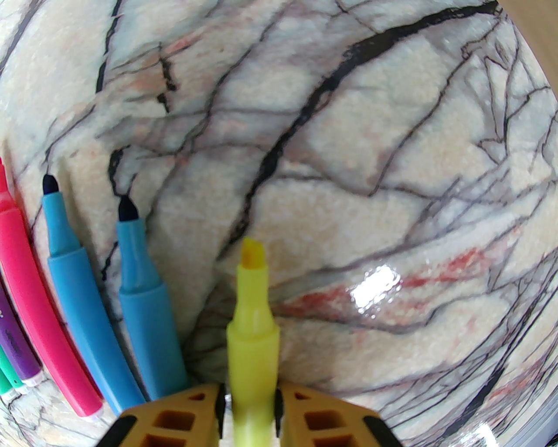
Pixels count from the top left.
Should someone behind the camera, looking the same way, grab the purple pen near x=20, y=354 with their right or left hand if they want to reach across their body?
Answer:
right
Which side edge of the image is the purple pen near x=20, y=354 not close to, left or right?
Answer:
right
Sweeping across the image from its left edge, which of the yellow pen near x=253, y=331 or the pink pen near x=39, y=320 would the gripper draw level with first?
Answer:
the pink pen
